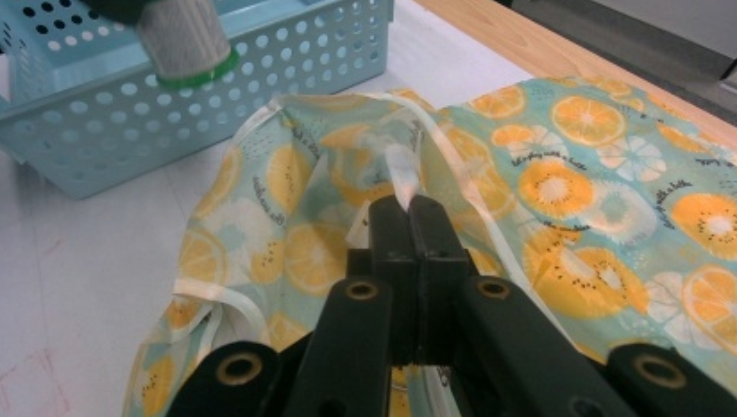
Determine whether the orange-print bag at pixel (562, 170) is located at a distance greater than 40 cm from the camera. no
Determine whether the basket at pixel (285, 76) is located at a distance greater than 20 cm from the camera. yes
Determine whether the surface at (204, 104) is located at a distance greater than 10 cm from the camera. yes
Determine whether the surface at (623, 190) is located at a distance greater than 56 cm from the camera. no
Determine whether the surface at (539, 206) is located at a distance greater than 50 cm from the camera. no
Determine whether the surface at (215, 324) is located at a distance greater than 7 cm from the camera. yes
